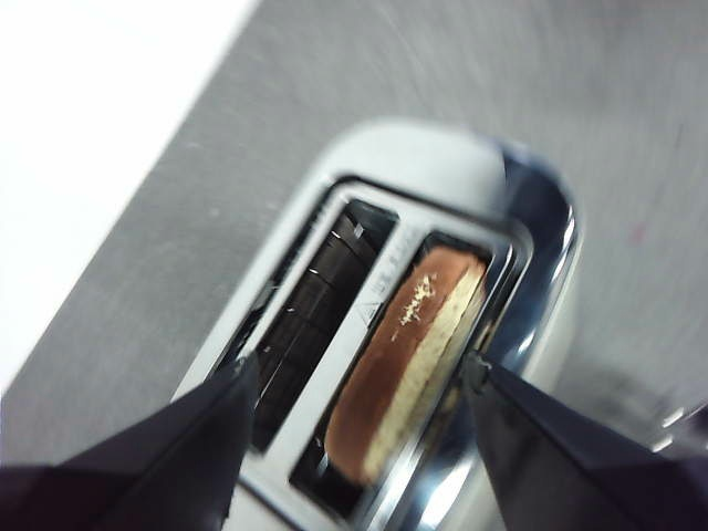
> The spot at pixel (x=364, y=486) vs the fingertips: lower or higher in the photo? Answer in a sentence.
In the photo, the spot at pixel (x=364, y=486) appears lower than the fingertips.
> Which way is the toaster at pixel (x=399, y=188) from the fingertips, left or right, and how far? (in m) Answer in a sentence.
To be in line with the toaster at pixel (x=399, y=188), the fingertips should slide 0.020 metres right.
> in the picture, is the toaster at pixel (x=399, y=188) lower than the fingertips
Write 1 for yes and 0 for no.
0.
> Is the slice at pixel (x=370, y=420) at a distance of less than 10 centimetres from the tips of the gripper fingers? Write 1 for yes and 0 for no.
1
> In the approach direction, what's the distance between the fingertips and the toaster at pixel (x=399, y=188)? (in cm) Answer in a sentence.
The remaining forward travel before the fingers are even with the toaster at pixel (x=399, y=188) is 15.4 centimetres.
